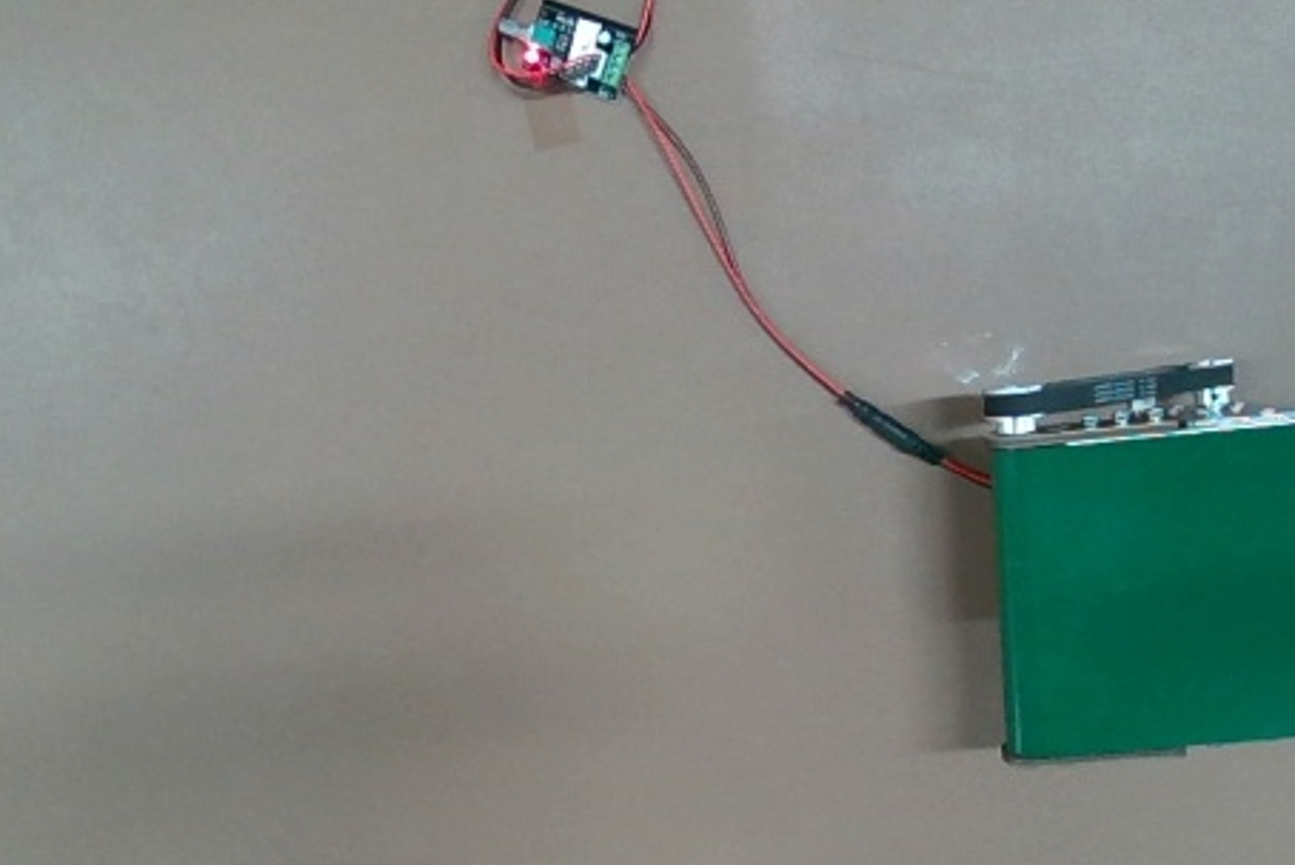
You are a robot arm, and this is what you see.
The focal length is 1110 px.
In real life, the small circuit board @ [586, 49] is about 0.049 meters long.
